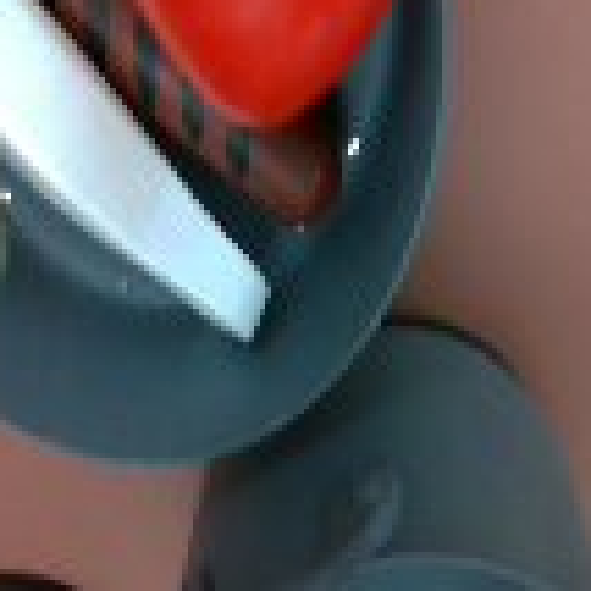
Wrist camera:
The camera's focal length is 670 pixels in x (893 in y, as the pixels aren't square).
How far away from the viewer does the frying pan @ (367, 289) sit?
It's 13.8 cm away.
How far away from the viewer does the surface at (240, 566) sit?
It's 14.5 cm away.
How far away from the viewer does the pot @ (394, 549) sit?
It's 13.0 cm away.
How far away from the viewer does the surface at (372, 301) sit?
It's 13.4 cm away.
